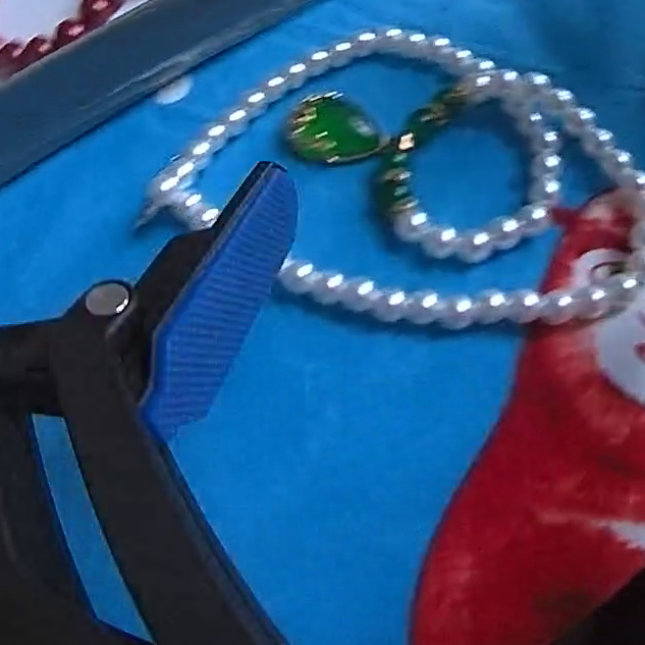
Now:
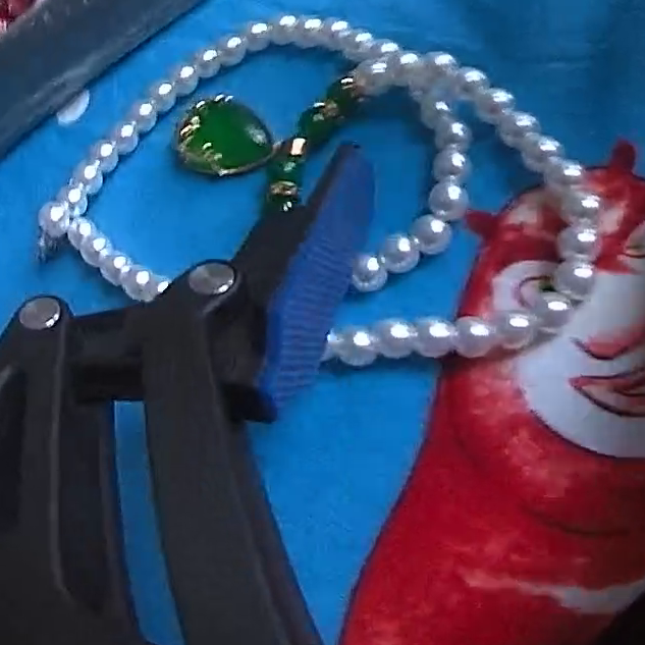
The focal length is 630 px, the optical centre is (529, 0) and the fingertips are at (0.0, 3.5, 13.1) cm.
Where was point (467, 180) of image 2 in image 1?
[560, 179]
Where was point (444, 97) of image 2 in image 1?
[537, 110]
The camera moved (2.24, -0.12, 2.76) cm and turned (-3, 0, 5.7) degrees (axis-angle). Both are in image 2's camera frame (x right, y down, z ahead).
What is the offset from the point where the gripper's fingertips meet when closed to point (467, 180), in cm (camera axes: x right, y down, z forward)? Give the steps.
Same point in image 1: (560, 179)
Lens distortion: small
Corrected for the turn = (560, 179) rotated by (3, 0, -5.7) degrees = (575, 140)
Shift in x = 575 − 467 = 108 px
Pixels from centre = 575 − 529 = 46 px
Depth = (focal length × move right − pixels from centre × move ahead) / shift = (630 × 2.24 − 46 × 2.76) / 108 = (1411.2 − 126.96) / 108 = 1284.24 / 108 = 11.9 cm
Right of the camera = (x − centre x) × depth / focal length = (467 − 529) × 11.9 / 630 = -1.2 cm
Down from the camera = (y − centre y) × depth / focal length = (180 − 0) × 11.9 / 630 = 3.4 cm
From the fingertips = (right, down, depth) − fingertips = (-1.2, 3.4, 11.9) − (0.0, 3.5, 13.1) = (-1.2, -0.1, -1.2) cm
Would the fingertips close on that exact spot? yes
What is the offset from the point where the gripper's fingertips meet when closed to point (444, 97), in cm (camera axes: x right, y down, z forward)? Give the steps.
Same point in image 1: (537, 110)
Lens distortion: small
Corrected for the turn = (537, 110) rotated by (3, 0, -5.7) degrees = (546, 75)
Shift in x = 546 − 444 = 102 px
Pixels from centre = 546 − 529 = 17 px
Depth = (focal length × move right − pixels from centre × move ahead) / shift = (630 × 2.24 − 17 × 2.76) / 102 = (1411.2 − 46.92) / 102 = 1364.28 / 102 = 13.4 cm
Right of the camera = (x − centre x) × depth / focal length = (444 − 529) × 13.4 / 630 = -1.8 cm
Down from the camera = (y − centre y) × depth / focal length = (97 − 0) × 13.4 / 630 = 2.1 cm
From the fingertips = (right, down, depth) − fingertips = (-1.8, 2.1, 13.4) − (0.0, 3.5, 13.1) = (-1.8, -1.4, 0.3) cm
Would the fingertips close on that exact spot? maybe
